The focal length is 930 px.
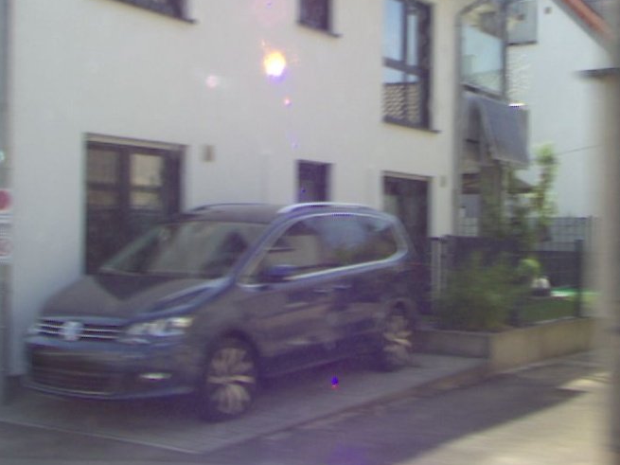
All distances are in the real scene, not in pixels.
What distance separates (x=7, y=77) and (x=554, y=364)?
7.76 metres

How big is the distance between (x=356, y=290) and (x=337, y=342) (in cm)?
66

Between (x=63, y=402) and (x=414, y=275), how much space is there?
13.4 feet

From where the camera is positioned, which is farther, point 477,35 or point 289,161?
point 477,35

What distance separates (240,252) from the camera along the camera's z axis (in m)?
9.43

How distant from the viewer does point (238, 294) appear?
7.50 m

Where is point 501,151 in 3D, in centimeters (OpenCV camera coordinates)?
(339, -139, 1648)

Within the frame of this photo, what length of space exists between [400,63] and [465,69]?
6.19 ft

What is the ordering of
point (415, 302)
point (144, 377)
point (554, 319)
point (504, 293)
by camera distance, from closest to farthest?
1. point (144, 377)
2. point (415, 302)
3. point (504, 293)
4. point (554, 319)

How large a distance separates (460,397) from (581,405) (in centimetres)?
116

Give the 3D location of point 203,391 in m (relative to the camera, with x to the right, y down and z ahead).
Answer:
(-0.81, 1.17, 7.10)

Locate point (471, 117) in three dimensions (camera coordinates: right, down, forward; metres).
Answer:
(2.86, -1.95, 16.45)

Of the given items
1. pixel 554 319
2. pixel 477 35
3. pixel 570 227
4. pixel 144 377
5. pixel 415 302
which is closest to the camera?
pixel 144 377

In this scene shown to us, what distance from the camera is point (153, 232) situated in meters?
8.91

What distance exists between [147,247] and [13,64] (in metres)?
1.99

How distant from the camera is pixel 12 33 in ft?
26.3

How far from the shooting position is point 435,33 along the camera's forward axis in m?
15.4

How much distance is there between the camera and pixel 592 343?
542 inches

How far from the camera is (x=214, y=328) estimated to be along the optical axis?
7.13 m

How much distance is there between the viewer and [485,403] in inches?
353

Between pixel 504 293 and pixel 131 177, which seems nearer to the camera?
pixel 131 177

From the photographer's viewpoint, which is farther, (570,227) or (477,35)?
(570,227)

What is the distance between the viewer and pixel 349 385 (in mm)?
9084
